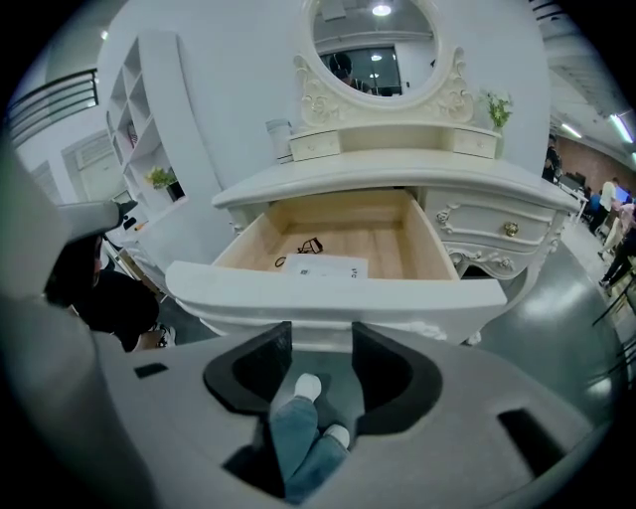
Please tell me the depth of the spot at pixel (380, 163) as seen from the camera. In inches, please. Just the number.
=> 9.6
distance from camera to the spot at pixel (285, 115), in inches? Just the number.
=> 20.2
What's the depth of the spot at pixel (317, 113) in this frame, in inches? Just the number.
=> 17.9
Depth estimate for the spot at pixel (183, 216), please. In inches, please. Just the number.
=> 24.3
Based on this photo, what's the distance between the spot at pixel (386, 157) and the spot at pixel (285, 115), in inches? Just the number.
=> 20.6
The spot at pixel (315, 245) vs the spot at pixel (367, 311): is the first one farther from the camera? (Y/N)
=> Y
Distance of the spot at pixel (386, 157) from the lens, in inches? Just the number.
=> 11.8
Q: distance between the spot at pixel (315, 245) and the spot at pixel (317, 113), in inches? Just the number.
=> 20.6
